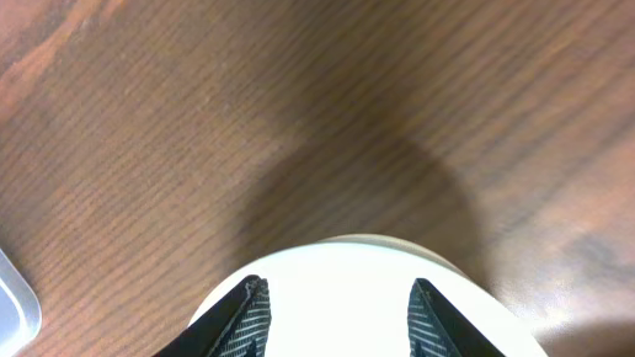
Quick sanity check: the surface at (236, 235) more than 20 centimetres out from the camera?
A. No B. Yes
A
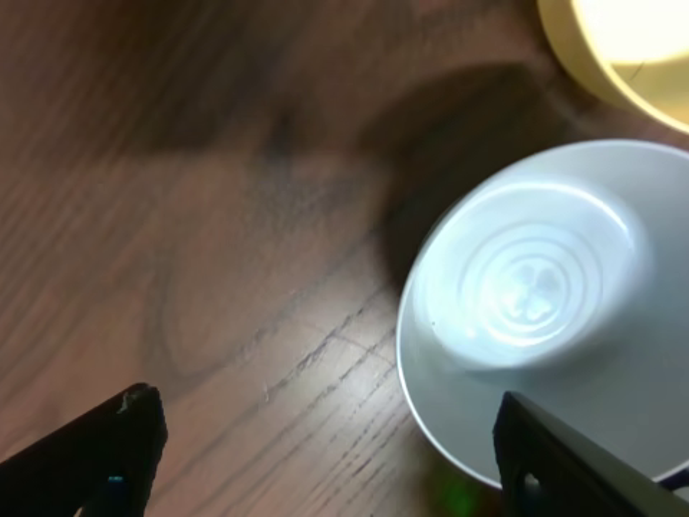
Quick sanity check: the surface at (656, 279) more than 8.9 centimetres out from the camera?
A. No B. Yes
B
